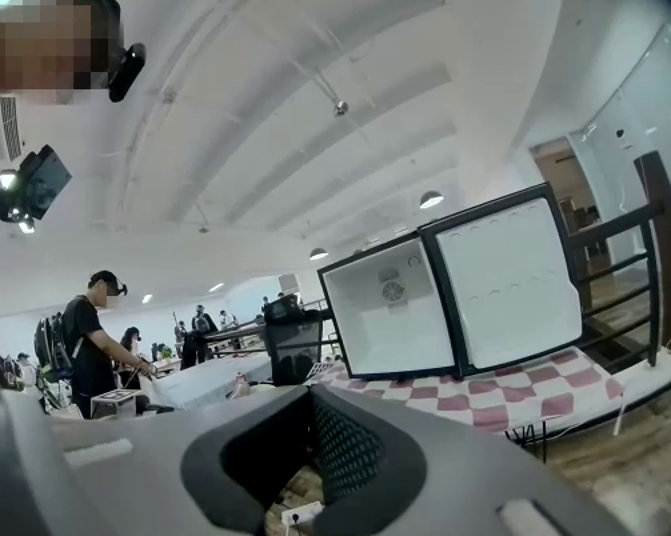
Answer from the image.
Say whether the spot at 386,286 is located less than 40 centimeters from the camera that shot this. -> No.
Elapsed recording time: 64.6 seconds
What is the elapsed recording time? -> 64.6 seconds
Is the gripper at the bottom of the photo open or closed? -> It's hard to tell from this view
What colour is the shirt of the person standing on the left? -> Black
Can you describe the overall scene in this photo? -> This is a wide, distorted view of a large indoor room with a white ceiling and hanging lamps. A small fridge with its door open sits on a table with a patterned cloth, and a person in a cap stands working at a table on the left. More people and equipment can be seen in the background.
